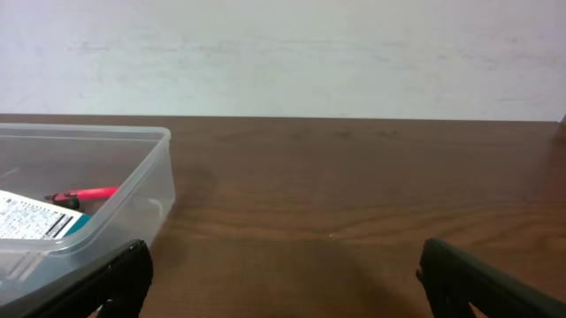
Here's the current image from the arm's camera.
- measured fingertip distance to the box at [59, 158]: 406 millimetres.
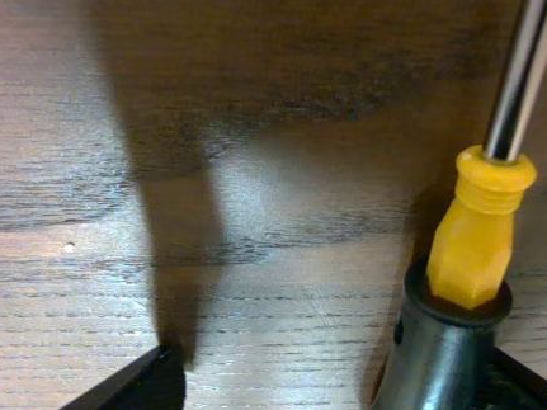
- measured fingertip distance to the screwdriver at [457, 298]: 44 millimetres.
